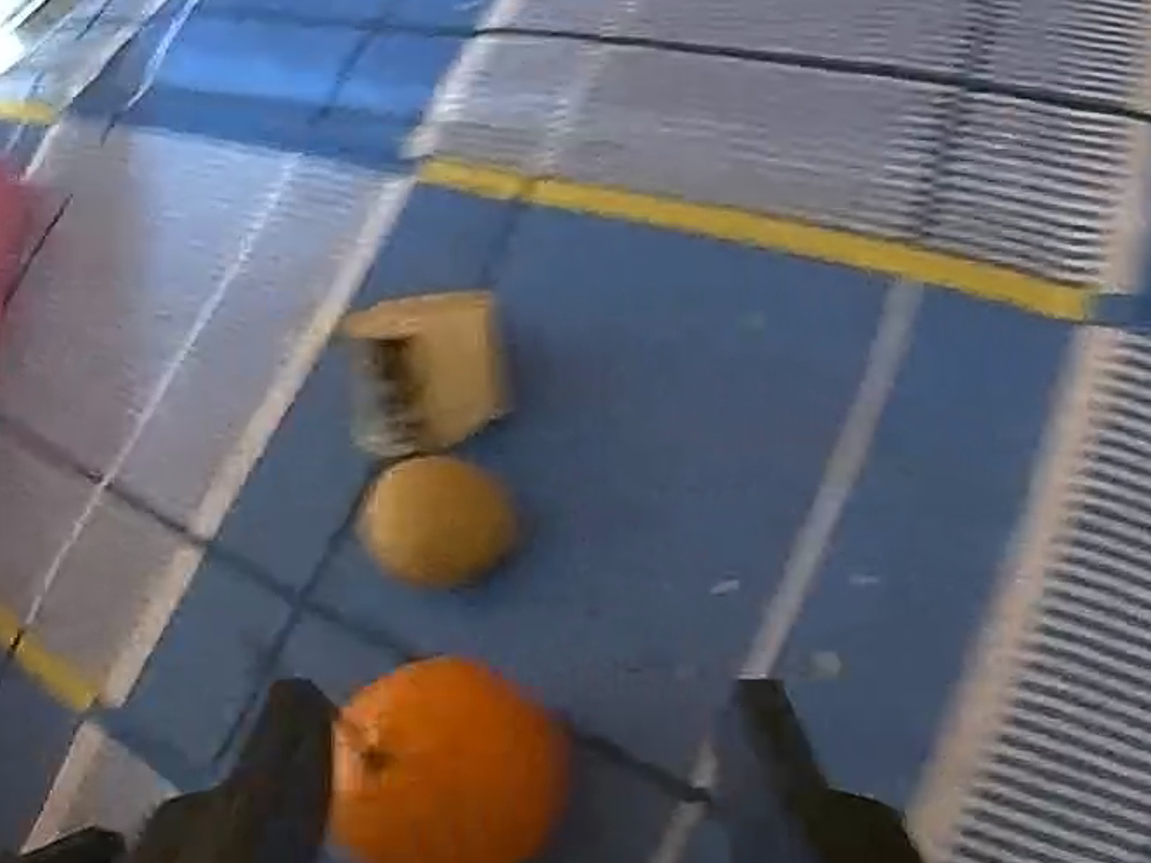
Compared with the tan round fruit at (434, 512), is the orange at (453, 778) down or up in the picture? down
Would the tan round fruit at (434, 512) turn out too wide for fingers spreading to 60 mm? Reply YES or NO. NO
